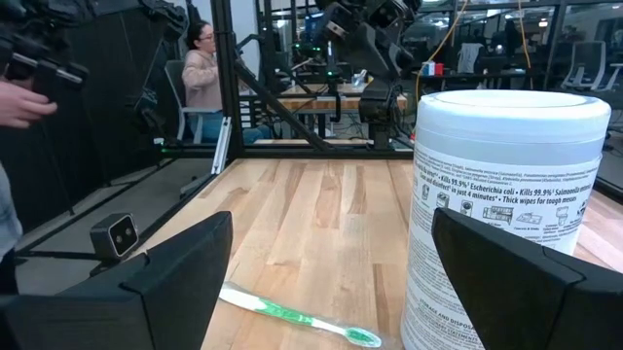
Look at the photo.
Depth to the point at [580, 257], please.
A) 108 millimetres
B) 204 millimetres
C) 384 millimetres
C
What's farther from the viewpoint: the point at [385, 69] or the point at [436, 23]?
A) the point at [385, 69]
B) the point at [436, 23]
B
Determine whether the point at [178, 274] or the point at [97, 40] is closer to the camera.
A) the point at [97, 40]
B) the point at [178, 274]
B
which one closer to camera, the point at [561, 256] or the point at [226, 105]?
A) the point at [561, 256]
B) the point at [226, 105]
A
